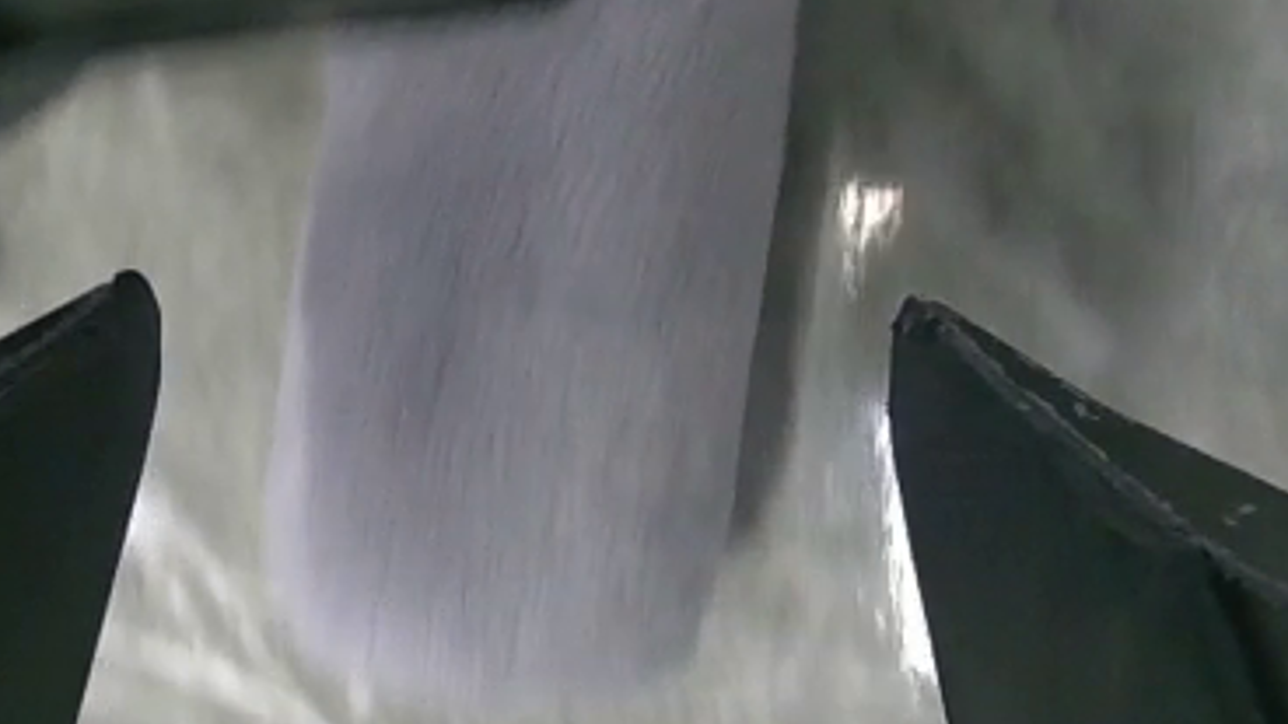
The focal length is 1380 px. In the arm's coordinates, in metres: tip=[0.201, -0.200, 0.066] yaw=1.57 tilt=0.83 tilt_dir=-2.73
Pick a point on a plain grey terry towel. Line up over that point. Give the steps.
Plain grey terry towel: pixel (554, 190)
Going straight down, the gripper lands at: (602, 284)
Offset right in the image ≈ -0.006 m
Offset up in the image ≈ 0.012 m
Image right, in the arm's axes = (cos(yaw), sin(yaw)) = (cos(1.57), sin(1.57)) = (0.001, 1.000)
Image up, in the arm's axes = (-sin(yaw), cos(yaw)) = (-1.000, 0.001)
Move = offset right × image right + offset up × image up = -0.006 × (0.001, 1.000) + 0.012 × (-1.000, 0.001) = (-0.012, -0.006) m
Goal = tip + move = (0.201, -0.200) + (-0.012, -0.006) = (0.189, -0.206) m
Distance to move = √((-0.012)² + (-0.006)²) = 0.013 m
Lined up to begin with (within 0.02 m)? 0.013 < 0.02, so yes
